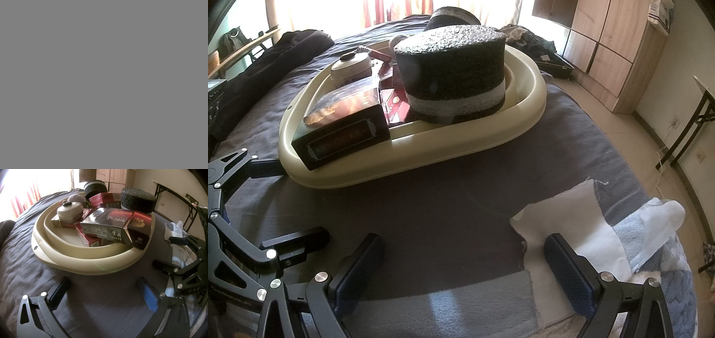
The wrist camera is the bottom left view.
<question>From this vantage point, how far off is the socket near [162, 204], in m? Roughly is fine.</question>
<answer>about 1.11 m</answer>
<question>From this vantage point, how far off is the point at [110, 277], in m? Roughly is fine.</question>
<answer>about 0.11 m</answer>
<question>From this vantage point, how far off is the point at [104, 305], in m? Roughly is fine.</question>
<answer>about 0.09 m</answer>
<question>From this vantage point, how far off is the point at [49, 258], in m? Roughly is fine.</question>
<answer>about 0.07 m</answer>
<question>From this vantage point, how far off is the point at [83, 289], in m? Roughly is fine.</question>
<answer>about 0.10 m</answer>
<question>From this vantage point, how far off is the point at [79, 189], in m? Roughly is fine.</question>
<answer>about 1.24 m</answer>
